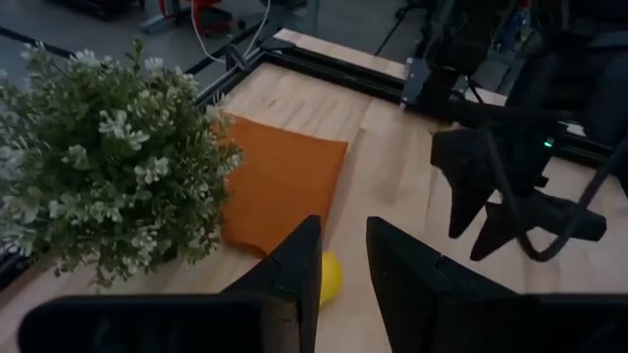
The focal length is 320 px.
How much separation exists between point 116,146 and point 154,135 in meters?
0.02

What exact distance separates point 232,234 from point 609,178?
67.8 centimetres

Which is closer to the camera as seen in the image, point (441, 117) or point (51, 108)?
point (51, 108)

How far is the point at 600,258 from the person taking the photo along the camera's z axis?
447 millimetres

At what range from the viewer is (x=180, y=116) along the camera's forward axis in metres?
0.23

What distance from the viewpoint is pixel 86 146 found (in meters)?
0.21

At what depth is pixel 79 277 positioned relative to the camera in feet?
1.07

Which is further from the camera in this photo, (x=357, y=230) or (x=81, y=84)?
(x=357, y=230)

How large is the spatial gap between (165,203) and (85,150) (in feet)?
0.20

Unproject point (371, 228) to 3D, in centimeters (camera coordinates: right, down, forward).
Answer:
(1.7, 1.5, 10.0)

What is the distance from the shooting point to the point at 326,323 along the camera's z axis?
1.084 feet

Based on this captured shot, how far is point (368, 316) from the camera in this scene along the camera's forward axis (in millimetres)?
341

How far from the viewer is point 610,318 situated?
3.4cm

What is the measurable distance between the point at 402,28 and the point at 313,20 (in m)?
1.37

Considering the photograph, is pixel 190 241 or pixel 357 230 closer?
pixel 190 241

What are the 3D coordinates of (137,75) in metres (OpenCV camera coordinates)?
(-0.134, -0.078, 0.238)

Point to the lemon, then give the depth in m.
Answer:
(330, 277), 0.329 m

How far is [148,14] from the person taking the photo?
2738 millimetres
